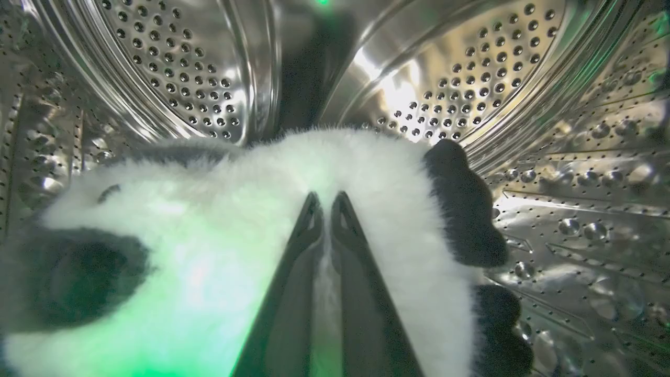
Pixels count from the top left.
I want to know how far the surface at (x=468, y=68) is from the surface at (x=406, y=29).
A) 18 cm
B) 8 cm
B
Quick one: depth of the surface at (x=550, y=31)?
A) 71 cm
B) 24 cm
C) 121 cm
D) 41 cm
B
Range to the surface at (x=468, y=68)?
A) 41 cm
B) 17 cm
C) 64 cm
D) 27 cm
D
